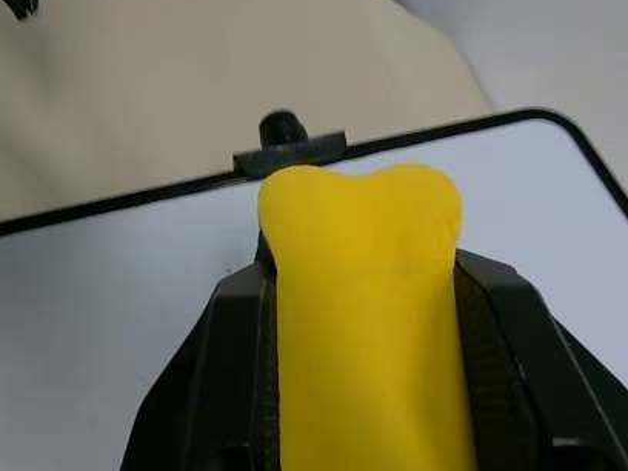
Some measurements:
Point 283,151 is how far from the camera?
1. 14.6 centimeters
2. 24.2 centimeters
1
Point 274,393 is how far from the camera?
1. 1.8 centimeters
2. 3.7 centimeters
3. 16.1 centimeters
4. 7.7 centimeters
4
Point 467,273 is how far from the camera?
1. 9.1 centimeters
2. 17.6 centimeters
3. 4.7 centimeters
1
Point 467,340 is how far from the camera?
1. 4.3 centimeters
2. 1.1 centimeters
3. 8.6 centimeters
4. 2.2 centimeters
3
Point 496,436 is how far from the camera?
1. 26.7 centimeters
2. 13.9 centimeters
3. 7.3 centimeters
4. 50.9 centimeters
3
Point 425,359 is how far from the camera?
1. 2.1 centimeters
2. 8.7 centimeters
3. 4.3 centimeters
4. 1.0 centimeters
2
